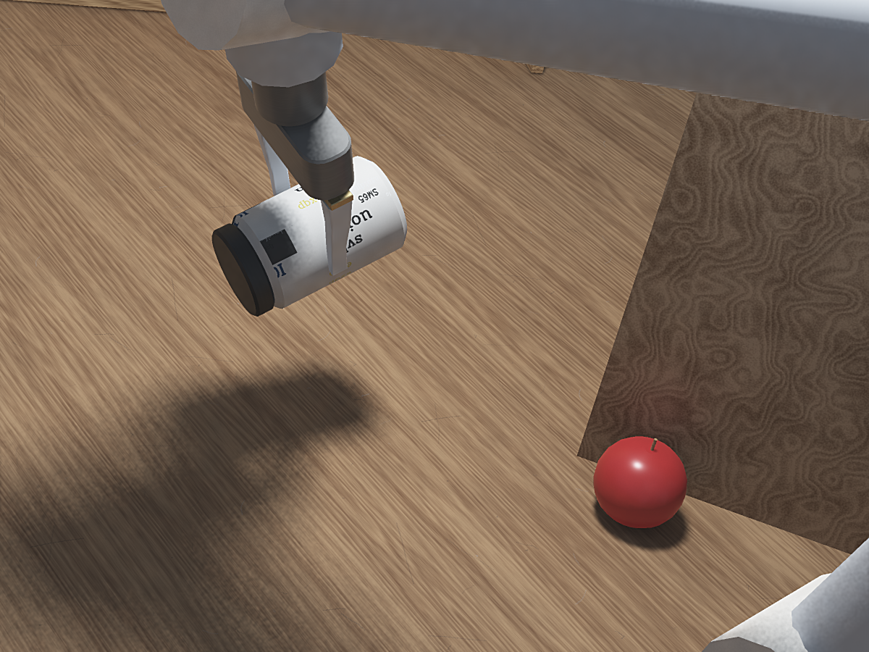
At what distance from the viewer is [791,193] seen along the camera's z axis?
1064mm

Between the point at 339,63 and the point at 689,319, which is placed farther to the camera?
the point at 339,63

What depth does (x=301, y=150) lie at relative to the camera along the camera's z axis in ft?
3.162

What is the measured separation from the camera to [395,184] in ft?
5.003

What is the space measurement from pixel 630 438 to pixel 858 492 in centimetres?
17.8

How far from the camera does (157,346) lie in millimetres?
1237

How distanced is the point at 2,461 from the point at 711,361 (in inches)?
20.42

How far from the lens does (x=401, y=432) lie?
121.1 cm

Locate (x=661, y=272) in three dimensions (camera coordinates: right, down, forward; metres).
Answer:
(0.165, -0.039, 1.125)

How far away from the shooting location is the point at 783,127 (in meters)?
1.042

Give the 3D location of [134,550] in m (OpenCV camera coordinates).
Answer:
(-0.203, 0.152, 1.050)

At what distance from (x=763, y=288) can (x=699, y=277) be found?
0.046m

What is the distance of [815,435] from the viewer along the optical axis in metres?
1.156

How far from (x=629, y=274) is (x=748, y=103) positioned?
17.52 inches

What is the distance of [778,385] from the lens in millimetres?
1143

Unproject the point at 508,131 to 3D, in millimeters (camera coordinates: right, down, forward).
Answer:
(79, -209, 1666)

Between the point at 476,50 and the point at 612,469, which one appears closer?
the point at 476,50

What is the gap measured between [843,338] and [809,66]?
0.479 metres

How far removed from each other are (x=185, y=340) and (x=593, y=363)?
351 millimetres

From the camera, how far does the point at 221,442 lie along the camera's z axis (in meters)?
1.158

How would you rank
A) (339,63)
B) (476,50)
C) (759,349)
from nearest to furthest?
1. (476,50)
2. (759,349)
3. (339,63)

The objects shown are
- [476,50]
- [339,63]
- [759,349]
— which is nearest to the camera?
[476,50]

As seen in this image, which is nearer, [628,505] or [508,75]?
[628,505]
